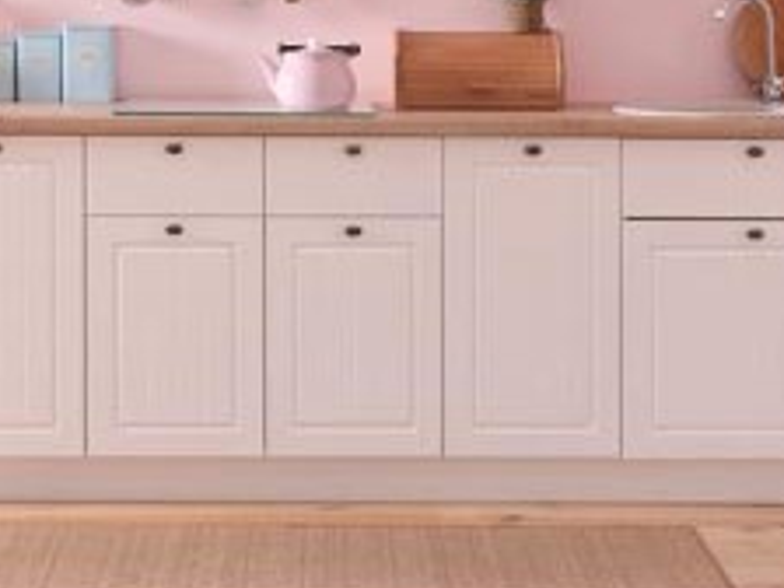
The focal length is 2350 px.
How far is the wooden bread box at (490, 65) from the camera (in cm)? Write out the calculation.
Opposite edges: (393, 69), (565, 69)
True size ≈ 36.5 cm
Apparent size = 565 - 393 = 172 px
Distance from the camera = focal length × true size / apparent size = 2350 × 36.5 / 172 = 498.7 cm
